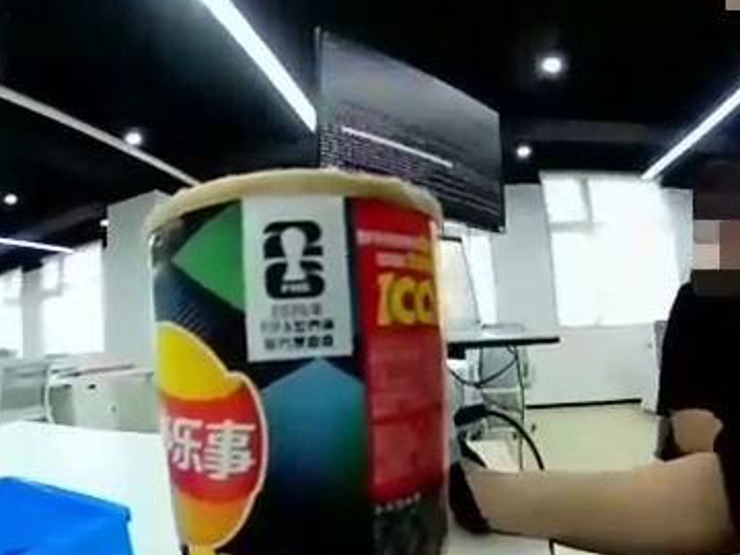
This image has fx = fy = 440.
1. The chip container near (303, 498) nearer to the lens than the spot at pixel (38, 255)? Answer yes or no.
Yes
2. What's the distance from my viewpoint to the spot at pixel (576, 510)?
0.30 m
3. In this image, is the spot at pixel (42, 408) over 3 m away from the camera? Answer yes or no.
No
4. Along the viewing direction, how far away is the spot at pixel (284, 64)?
2.23 m
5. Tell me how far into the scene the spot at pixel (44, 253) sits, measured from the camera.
4.69 m
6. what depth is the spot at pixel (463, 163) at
0.97 m
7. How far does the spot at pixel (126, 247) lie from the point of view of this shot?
4.13 m
